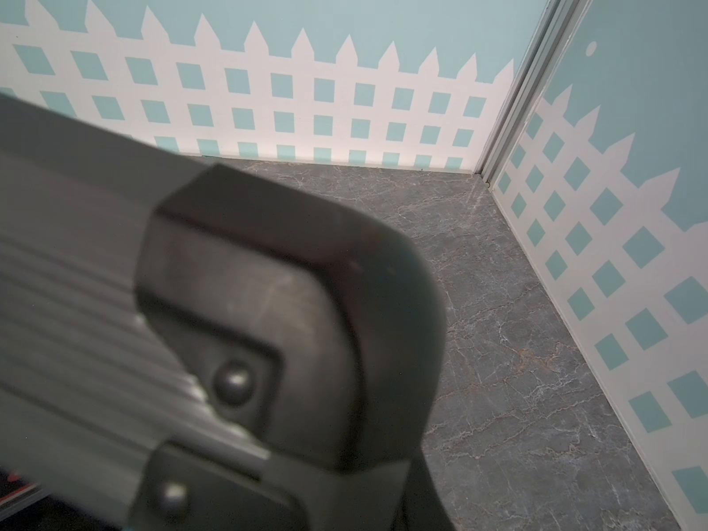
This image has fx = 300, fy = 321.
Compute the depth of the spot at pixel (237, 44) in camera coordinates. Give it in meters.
0.399
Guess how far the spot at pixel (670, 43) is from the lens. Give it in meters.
0.267
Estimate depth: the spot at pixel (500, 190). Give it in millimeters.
538
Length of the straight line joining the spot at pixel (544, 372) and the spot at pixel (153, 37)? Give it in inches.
23.4
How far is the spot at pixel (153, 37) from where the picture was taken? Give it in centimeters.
38.6
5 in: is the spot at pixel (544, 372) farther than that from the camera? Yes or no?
Yes
